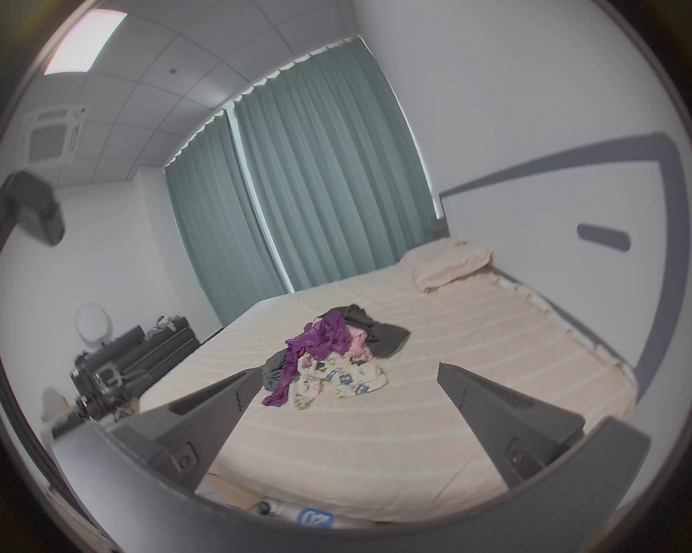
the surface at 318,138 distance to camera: 158.7 centimetres
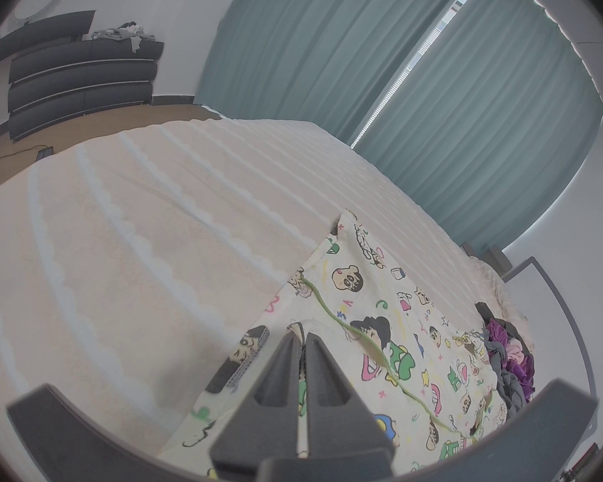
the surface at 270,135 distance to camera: 47.5 centimetres
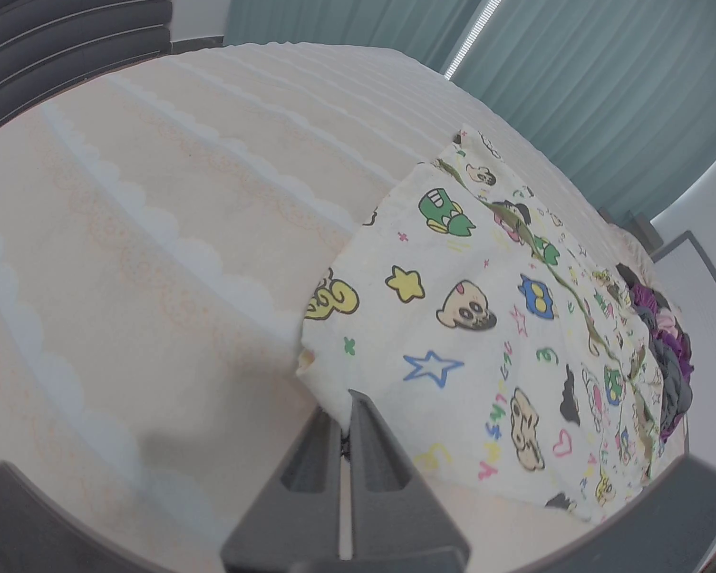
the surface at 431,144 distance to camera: 27.4 centimetres
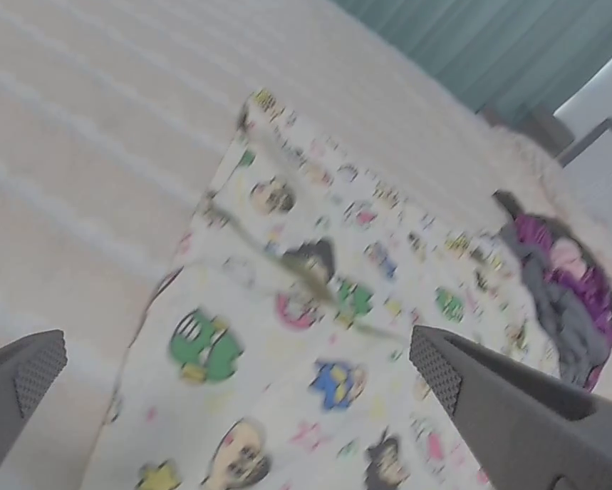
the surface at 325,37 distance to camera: 78.5 centimetres
